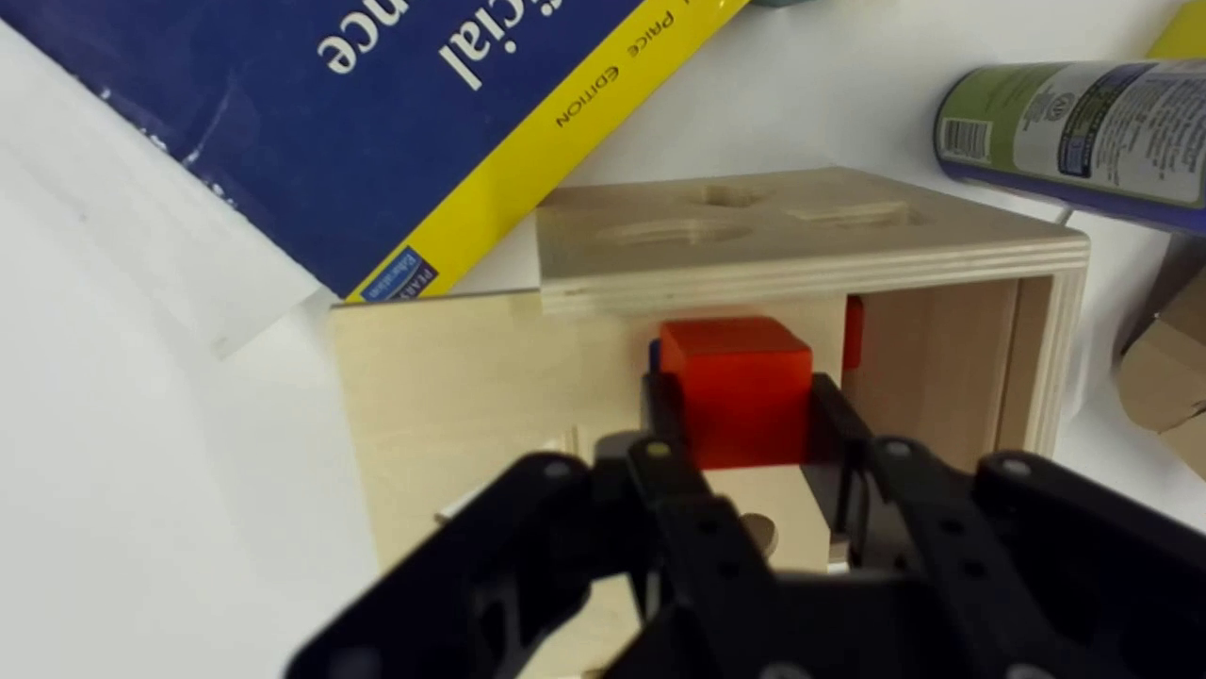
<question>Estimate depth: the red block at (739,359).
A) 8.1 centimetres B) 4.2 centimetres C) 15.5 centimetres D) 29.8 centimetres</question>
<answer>C</answer>
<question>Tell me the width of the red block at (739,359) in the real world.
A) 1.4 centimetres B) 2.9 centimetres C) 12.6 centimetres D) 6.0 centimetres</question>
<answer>B</answer>
